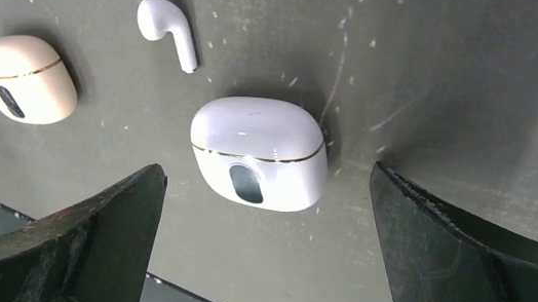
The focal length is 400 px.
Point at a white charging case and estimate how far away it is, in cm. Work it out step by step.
Location: (23, 75)
Edges: (3, 37), (47, 123)
Apparent size = √((47 − 3)² + (123 − 37)²) = 97 px
Real size ≈ 4.4 cm
Depth = focal length × real size / apparent size = 400 × 4.4 / 97 = 18.1 cm
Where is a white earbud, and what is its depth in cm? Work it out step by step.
Location: (159, 16)
Edges: (139, 3), (194, 50)
Apparent size = √((194 − 139)² + (50 − 3)²) = 72 px
Real size ≈ 2.5 cm
Depth = focal length × real size / apparent size = 400 × 2.5 / 72 = 13.9 cm
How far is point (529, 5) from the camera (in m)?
0.102
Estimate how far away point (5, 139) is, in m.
0.274
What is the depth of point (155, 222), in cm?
13.9
